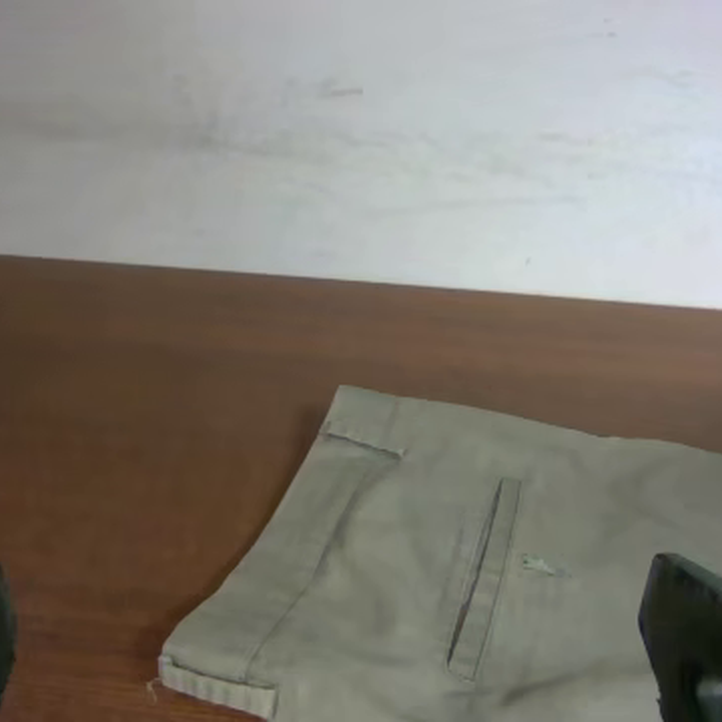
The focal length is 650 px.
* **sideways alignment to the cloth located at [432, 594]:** 2 inches right
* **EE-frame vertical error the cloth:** 6 inches down
